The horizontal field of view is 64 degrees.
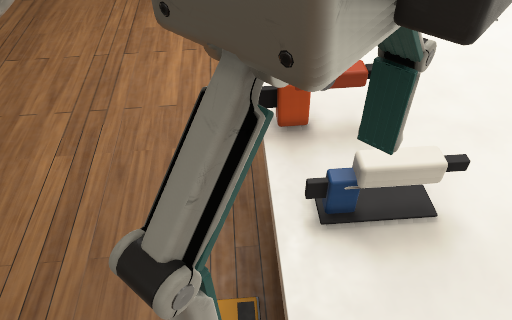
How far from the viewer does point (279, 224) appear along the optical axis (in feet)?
2.408

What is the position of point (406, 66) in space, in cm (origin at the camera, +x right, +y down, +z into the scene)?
(8.0, -5.0, 22.0)

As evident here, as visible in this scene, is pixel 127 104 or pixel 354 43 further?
pixel 127 104

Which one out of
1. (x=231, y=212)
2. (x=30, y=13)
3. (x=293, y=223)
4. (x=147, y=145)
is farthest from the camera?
(x=30, y=13)

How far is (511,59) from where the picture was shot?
1101 mm

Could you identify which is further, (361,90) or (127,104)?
(127,104)

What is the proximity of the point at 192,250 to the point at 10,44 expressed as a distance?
3.444m

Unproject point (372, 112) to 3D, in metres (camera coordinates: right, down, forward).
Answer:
(0.069, -0.028, 0.243)

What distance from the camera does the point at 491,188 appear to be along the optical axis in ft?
2.565

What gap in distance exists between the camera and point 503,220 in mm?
729

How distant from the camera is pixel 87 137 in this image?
2217 mm

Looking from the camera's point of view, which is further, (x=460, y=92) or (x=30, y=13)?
(x=30, y=13)

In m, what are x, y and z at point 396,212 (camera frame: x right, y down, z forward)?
(0.251, 0.094, 0.738)

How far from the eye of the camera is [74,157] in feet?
6.915

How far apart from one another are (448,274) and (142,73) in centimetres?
236.6

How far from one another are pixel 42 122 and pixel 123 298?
1270 millimetres

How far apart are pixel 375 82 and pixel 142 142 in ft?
6.754

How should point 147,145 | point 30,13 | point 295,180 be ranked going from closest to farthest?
1. point 295,180
2. point 147,145
3. point 30,13

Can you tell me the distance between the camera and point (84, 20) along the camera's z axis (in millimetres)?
3209

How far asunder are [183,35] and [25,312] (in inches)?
68.45

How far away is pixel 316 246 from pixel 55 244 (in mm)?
1414

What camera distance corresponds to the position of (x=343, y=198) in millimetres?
710

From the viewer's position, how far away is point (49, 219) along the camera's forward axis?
1.827 m
